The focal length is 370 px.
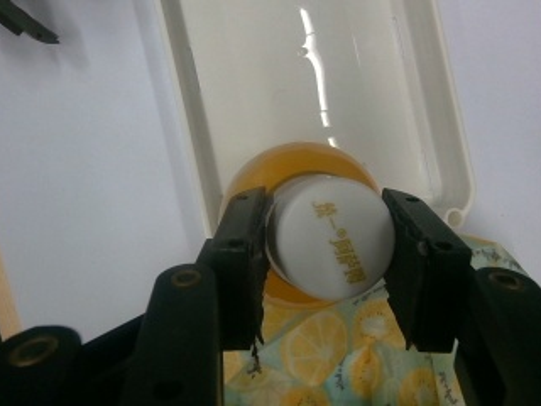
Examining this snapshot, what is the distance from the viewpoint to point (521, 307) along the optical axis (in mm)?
61

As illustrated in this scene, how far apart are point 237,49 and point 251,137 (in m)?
0.069

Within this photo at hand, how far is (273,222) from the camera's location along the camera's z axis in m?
0.092

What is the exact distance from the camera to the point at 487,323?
6.2 cm

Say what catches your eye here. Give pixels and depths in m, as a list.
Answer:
- cap (333,247): 0.089 m

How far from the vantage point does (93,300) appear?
0.276m

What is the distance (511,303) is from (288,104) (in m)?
0.250

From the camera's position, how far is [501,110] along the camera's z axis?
0.318 metres

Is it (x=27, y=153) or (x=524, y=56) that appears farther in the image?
(x=524, y=56)

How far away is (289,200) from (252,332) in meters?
0.032

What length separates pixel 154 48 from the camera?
281 mm

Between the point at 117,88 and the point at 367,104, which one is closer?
the point at 117,88

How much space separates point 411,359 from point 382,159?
0.162 m

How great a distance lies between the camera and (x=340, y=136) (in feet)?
0.973

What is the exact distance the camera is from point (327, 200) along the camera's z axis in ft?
0.294

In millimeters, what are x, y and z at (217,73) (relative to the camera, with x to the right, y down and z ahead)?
(-41, -99, 284)

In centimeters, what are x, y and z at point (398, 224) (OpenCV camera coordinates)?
(3.2, 0.5, 9.0)

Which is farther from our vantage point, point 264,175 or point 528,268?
point 528,268
